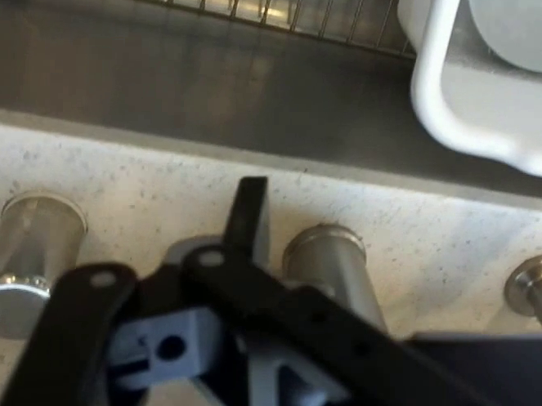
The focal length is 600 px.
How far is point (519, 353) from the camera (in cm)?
9.3
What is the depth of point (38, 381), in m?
0.08
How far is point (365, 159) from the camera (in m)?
0.39
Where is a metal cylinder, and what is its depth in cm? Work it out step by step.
Pixel: (33, 251)
Edge pixels: (0, 337), (54, 195)
Size in the image = √((54 − 0)² + (337 − 195)²) = 152 px
Physical size ≈ 7.5 cm
Distance from the camera = focal length × physical size / size in the image = 600 × 7.5 / 152 = 29.6 cm
